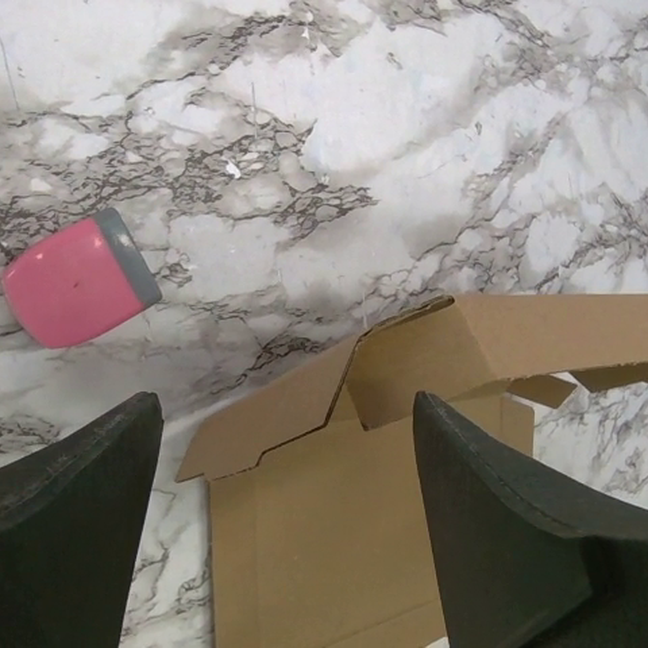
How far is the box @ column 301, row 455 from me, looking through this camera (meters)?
The camera is 0.315 m from the box @ column 301, row 455.
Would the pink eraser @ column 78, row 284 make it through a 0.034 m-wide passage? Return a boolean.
false
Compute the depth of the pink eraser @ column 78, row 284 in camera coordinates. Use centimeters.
22.6 cm or so.
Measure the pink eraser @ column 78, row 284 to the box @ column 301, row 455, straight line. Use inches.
roughly 5.9 in
